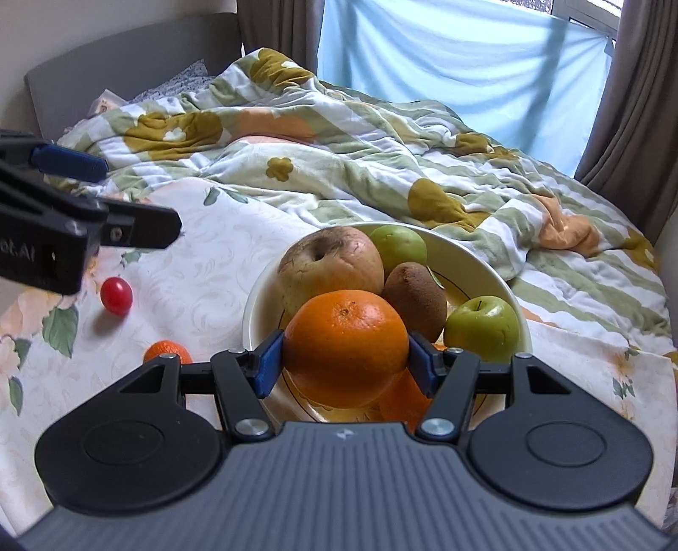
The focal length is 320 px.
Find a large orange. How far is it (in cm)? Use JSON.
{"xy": [344, 343], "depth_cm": 11.0}
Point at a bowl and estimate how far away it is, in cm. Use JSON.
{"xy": [465, 276], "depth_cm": 24.4}
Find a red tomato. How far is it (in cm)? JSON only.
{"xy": [116, 291], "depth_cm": 19.9}
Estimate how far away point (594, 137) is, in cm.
83.2
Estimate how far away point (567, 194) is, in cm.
77.6
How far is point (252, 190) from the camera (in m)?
0.642
